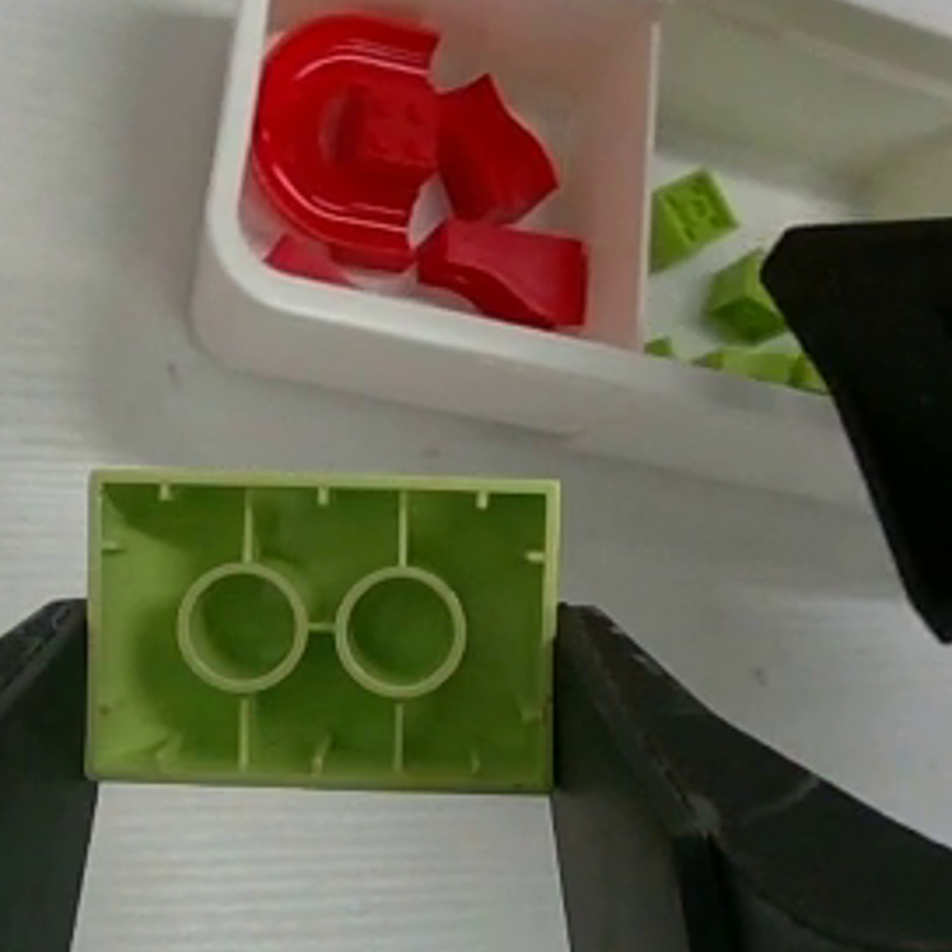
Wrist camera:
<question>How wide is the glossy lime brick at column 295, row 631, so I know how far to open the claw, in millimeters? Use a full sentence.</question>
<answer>To grasp the glossy lime brick at column 295, row 631, the gripper must open about 31 mm.</answer>
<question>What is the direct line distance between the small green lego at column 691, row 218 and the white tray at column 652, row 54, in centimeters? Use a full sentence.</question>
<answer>Measured in 3D, the distance from the small green lego at column 691, row 218 to the white tray at column 652, row 54 is 4.0 cm.</answer>
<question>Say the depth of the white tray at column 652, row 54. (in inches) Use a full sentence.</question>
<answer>The depth of the white tray at column 652, row 54 is 11.1 in.</answer>
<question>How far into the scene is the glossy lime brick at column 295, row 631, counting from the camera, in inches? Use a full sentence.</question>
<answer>The camera is separated from the glossy lime brick at column 295, row 631 by 5.4 in.</answer>
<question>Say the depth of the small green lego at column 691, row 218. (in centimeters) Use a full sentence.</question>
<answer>The small green lego at column 691, row 218 has a depth from the camera of 30.6 cm.</answer>
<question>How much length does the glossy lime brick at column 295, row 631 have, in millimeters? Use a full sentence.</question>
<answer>The actual length of the glossy lime brick at column 295, row 631 is close to 47 mm.</answer>
